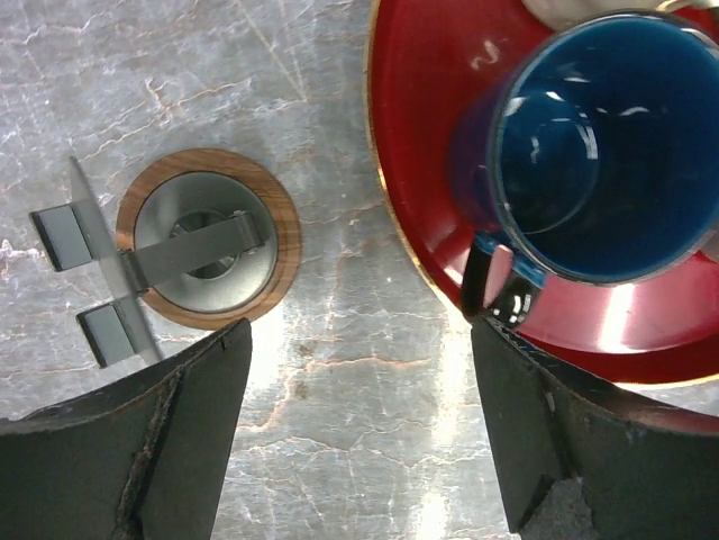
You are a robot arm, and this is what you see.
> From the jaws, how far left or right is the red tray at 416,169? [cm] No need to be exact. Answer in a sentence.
I need to move sideways to line up with the red tray at 416,169, and the move is 3 cm to the right.
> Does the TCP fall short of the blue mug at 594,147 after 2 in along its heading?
Yep.
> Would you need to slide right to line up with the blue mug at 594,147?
Yep.
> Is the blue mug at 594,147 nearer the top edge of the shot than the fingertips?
Yep.
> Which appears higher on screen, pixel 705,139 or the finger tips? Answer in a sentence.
In the image, pixel 705,139 appears higher than the finger tips.
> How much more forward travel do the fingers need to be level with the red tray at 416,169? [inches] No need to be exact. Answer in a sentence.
Along the tool axis, the red tray at 416,169 sits beyond the tool tip by 4 in.
